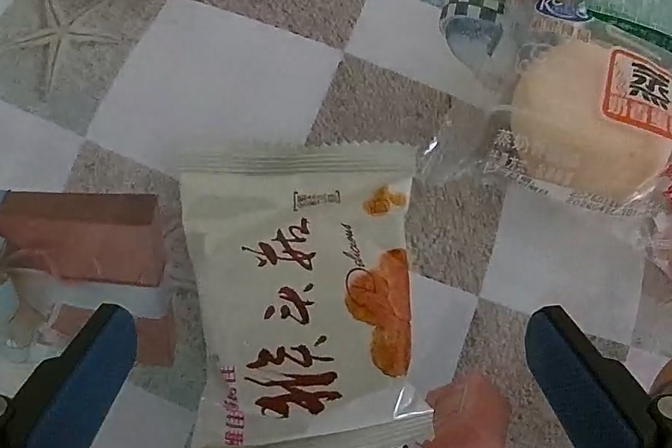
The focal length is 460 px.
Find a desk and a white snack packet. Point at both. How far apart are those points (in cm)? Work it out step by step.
Desk: at (247, 50), depth: about 14.6 cm
White snack packet: at (307, 307), depth: about 10.7 cm
Gap in the image plane: about 7.5 cm
Depth gap = 14.6 - 10.7 = 3.9 cm
Total distance = sqrt(gap in the image plane^2 + depth gap^2) = sqrt(7.5^2 + 3.9^2) = 8.5 cm
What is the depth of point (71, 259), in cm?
12.1
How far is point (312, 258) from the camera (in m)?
0.11
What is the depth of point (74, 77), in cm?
13.7
